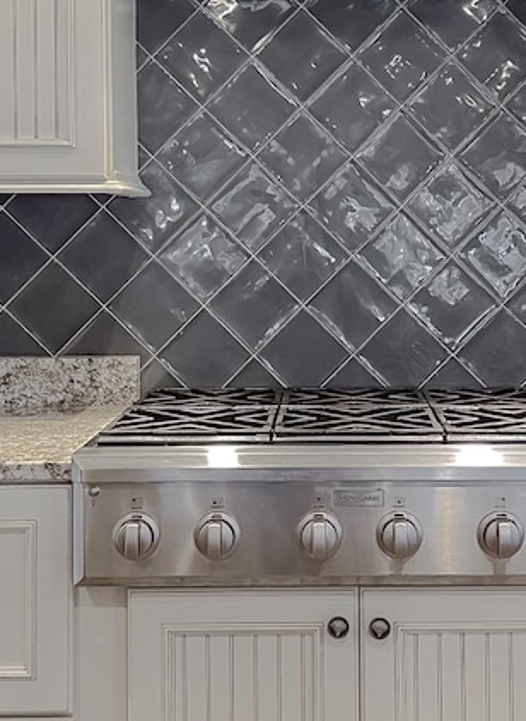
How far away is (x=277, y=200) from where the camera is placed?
2.34 meters

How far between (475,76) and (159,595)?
1.29 m

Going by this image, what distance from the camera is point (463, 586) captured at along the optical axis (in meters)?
1.80

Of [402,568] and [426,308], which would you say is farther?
[426,308]

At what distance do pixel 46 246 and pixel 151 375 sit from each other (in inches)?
14.4

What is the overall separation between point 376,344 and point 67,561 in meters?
0.87

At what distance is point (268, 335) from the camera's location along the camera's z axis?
2371mm

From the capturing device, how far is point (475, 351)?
235 cm

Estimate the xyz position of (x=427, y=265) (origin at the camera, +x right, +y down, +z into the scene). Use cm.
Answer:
(37, -21, 233)

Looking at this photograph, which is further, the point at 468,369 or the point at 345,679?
the point at 468,369

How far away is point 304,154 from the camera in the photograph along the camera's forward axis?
2.32 metres

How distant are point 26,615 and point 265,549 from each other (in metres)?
0.42

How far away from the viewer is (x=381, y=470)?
5.82 feet

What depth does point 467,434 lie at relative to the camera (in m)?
1.87

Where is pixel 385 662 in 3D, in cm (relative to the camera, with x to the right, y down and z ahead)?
(21, 50, 182)

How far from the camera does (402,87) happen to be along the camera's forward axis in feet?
7.52

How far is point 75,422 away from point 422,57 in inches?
42.5

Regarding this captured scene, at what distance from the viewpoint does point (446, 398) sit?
2.23 meters

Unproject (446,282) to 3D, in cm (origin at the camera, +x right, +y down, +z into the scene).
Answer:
(41, -17, 233)

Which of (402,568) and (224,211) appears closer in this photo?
(402,568)

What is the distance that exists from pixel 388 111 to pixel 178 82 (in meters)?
0.47
